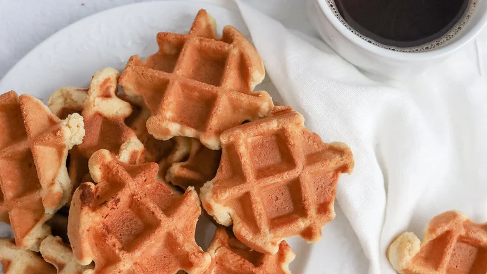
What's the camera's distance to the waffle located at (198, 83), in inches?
~16.4 in
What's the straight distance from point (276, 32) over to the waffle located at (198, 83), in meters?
~0.068 m
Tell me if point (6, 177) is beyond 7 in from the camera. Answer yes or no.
yes
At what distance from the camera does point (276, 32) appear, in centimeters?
~45.2 cm
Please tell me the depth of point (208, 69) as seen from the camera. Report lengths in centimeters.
~43.9 cm
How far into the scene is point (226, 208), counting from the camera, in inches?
~15.8 in
